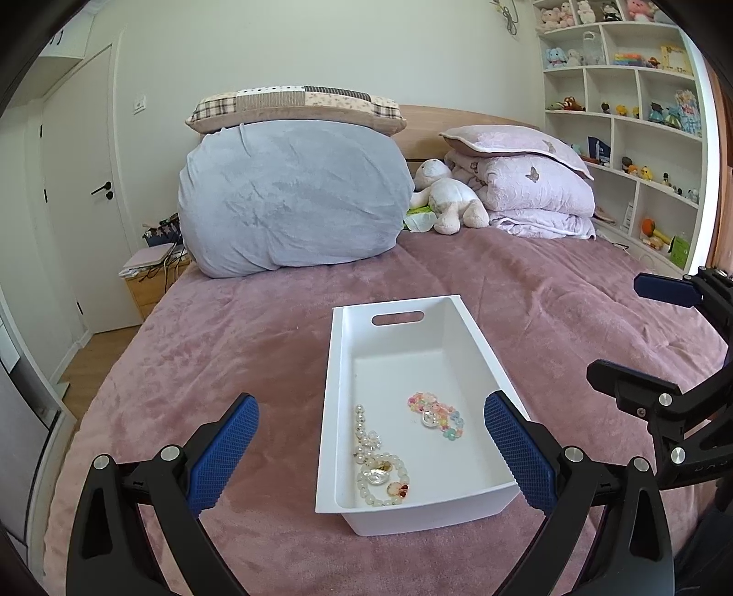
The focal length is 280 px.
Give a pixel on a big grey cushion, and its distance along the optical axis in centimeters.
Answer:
(292, 201), 56.7 centimeters

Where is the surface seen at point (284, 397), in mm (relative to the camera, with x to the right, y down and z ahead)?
(-116, 111, 362)

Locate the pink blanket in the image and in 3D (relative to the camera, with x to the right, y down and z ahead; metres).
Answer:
(220, 348), at (-0.259, 0.055, 0.440)

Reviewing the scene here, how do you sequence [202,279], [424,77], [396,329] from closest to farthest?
[396,329], [202,279], [424,77]

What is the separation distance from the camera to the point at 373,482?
26.6 cm

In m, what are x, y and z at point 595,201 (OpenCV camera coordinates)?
(1.266, -0.644, 1.092)

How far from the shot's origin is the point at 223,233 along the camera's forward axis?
559 mm

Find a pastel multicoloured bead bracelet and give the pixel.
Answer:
[438, 414]

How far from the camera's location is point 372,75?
101.7 cm

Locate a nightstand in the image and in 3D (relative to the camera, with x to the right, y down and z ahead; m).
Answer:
(150,280), at (-0.992, -0.163, 0.988)

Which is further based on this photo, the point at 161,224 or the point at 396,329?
the point at 161,224

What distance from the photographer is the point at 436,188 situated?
93.8 cm

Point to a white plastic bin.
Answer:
(462, 335)

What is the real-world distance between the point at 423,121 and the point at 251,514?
1539 mm

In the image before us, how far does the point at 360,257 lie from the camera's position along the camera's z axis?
74.5 centimetres

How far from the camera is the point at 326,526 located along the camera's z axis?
216 millimetres

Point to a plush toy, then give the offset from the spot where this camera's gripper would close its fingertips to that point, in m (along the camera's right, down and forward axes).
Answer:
(451, 196), offset (0.285, -0.452, 0.761)

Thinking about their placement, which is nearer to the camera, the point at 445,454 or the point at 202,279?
the point at 445,454

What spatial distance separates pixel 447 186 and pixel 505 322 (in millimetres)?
662

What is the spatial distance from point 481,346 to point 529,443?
238 mm

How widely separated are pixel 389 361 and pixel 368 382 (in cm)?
5.3

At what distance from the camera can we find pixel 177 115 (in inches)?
36.12

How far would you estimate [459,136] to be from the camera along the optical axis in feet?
2.94
